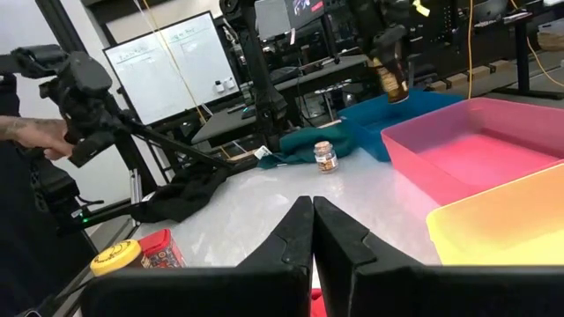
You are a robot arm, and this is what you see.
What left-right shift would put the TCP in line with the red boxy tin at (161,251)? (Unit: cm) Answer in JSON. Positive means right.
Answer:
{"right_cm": -16.9}
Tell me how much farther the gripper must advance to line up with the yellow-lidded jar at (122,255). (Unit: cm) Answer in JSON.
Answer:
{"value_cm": 14.9}
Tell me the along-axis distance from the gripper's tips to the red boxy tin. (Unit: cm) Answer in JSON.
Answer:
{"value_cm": 19.7}
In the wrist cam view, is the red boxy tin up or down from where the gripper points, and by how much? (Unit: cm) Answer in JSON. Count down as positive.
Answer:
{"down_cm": 17.7}
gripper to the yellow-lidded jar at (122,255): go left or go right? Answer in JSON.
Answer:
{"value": "left"}
